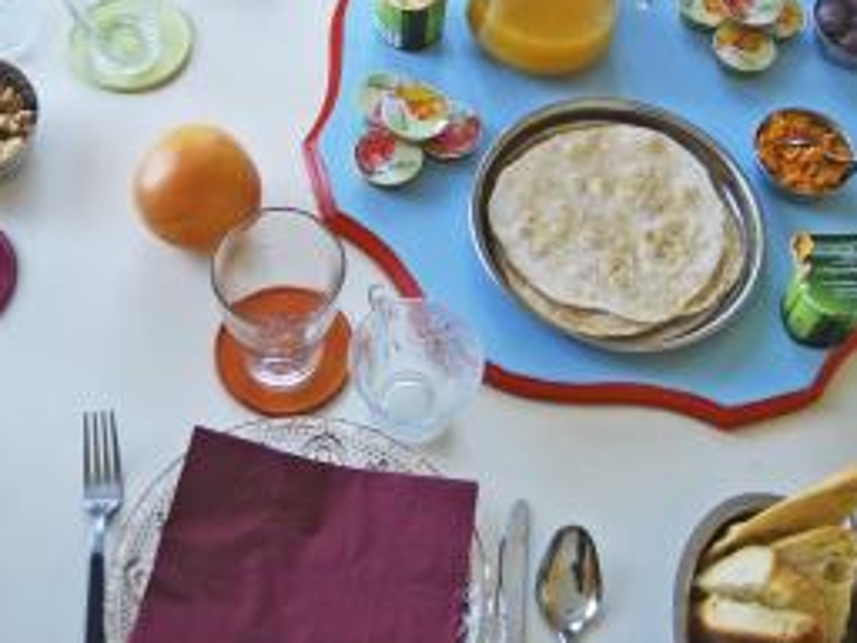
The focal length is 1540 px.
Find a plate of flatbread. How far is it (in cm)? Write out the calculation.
Position in the image: (617, 226)
Opposite edges: (480, 169), (758, 279)
Apparent size = sqrt((758 - 480)^2 + (279 - 169)^2) = 299 px
Actual size ≈ 19.9 cm
Distance = focal length * actual size / apparent size = 1540 * 19.9 / 299 = 102.5 cm
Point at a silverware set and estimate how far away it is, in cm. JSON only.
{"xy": [98, 514], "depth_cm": 89.7}
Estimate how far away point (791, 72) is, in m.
1.136
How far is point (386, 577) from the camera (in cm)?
87.6
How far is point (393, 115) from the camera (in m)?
1.055
